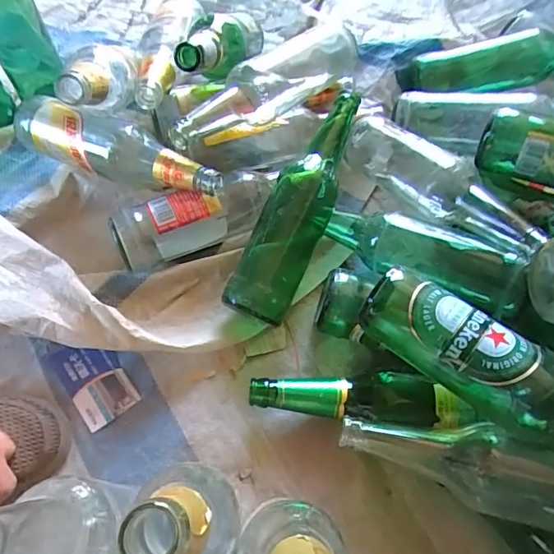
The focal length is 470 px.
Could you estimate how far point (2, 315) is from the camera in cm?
44.3

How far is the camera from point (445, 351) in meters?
0.362

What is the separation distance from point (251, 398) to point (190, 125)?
0.895 feet

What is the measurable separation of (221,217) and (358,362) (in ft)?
0.777

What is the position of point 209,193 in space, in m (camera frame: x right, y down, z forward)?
(-0.071, -0.087, 0.494)

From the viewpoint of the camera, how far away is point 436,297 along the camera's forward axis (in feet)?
1.239

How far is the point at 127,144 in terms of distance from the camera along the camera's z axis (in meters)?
0.512

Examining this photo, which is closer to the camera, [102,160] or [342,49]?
[102,160]

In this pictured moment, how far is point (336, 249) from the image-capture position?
1.813 ft

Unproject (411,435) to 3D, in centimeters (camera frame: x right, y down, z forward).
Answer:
(11.2, 13.2, 39.5)

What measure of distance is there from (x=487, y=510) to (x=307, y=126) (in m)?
0.435

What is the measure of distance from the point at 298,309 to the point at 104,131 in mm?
305

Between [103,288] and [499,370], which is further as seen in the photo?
[103,288]

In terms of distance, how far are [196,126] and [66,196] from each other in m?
0.194

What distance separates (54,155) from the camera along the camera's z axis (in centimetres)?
56.6

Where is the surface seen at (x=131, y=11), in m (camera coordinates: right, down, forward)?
(-0.238, -0.436, 0.776)

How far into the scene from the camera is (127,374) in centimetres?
47.8

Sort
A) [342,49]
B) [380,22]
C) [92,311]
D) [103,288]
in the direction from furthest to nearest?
[380,22]
[342,49]
[103,288]
[92,311]

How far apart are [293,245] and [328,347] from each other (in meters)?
0.121

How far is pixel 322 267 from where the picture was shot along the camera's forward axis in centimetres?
54.6

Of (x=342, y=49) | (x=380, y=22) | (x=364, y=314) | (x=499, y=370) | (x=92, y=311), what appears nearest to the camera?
(x=499, y=370)

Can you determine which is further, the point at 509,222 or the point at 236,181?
the point at 236,181

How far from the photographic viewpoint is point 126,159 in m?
0.525
